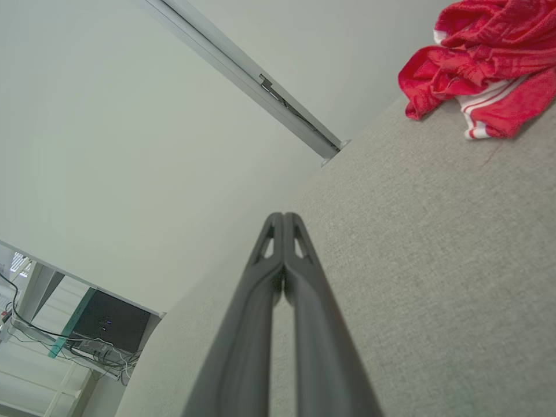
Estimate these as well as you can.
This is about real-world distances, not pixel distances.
Distance from the spot at 138,208 to the spot at 333,199? Roughly is fine. Reply in plain English.
=> The distance is about 29 inches.
So how far is the spot at 52,398 from the spot at 454,205? Roughly is fine. Reply in plain English.
=> Approximately 126 inches.
Please estimate how far the spot at 56,371 lies from the spot at 465,369. Roughly is fine. Reply in plain English.
=> Somewhere around 124 inches.
distance camera the spot at 333,199
Roughly is fine. Reply in plain English.
=> It's about 14 inches away.
